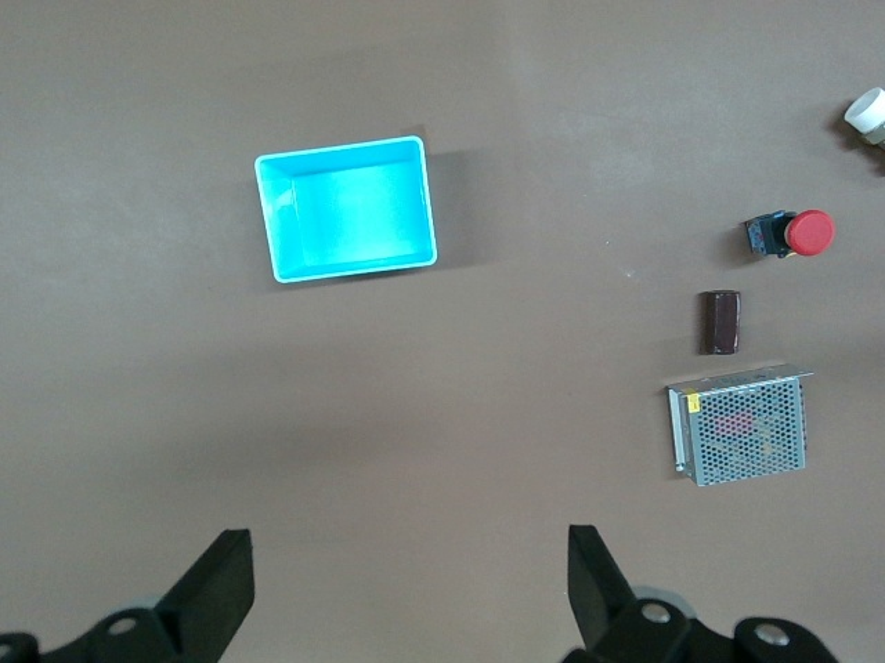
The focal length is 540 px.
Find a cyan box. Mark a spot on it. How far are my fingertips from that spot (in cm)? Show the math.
Where the fingertips would meet: pixel (413, 539), depth ≈ 16.4 cm
Cyan box: pixel (345, 207), depth ≈ 52.2 cm
Ahead = object depth − fingertip depth = 52.2 − 16.4 = 35.8 cm
Right of the fingertips ≈ -8.9 cm
Down from the fingertips ≈ -18.9 cm
Distance = √(ahead² + right² + down²) = √(35.8² + (-8.9)² + (-18.9)²) = 41.4 cm
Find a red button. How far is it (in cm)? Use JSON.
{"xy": [806, 232], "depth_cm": 45.1}
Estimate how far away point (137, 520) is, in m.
0.585
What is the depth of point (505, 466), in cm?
57.1
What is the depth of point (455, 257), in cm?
53.1
